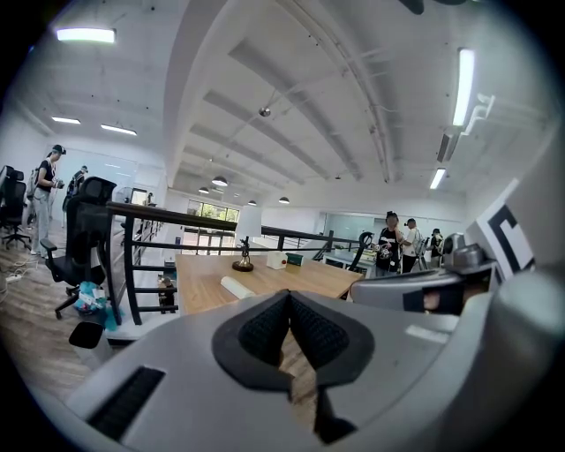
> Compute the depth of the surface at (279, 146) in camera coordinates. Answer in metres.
4.038 metres
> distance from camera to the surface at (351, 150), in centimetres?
353.5 centimetres
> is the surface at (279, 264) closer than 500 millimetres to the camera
no
